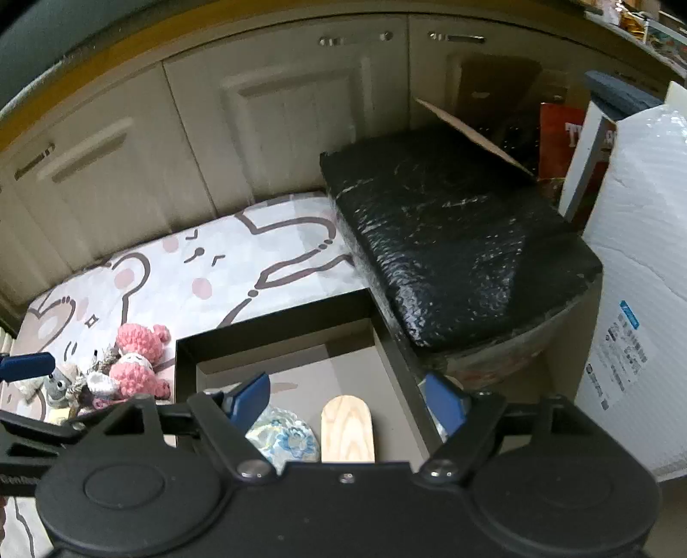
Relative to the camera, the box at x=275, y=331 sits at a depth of 0.303m.
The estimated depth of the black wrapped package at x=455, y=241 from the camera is 0.308m.
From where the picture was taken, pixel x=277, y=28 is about 0.299m away.
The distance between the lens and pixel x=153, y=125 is 0.347m.
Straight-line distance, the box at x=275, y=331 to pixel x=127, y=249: 0.397m.
